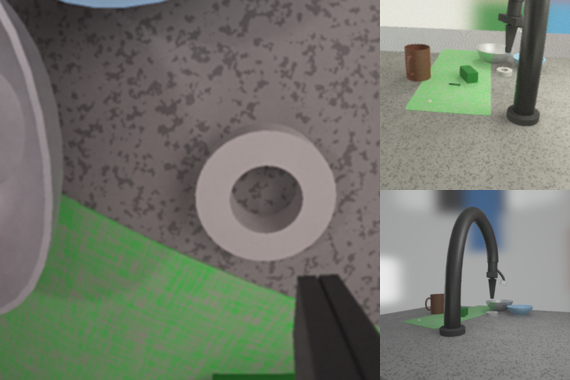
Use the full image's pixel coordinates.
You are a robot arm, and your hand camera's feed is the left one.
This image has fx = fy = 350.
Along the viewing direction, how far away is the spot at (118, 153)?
17.0cm
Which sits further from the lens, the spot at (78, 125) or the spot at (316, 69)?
The spot at (78, 125)
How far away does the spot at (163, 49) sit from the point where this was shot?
14.8cm
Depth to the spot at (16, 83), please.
15.8cm
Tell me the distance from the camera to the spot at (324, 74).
14.1cm
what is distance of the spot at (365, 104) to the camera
14.2cm
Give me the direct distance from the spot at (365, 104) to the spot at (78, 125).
14.0cm
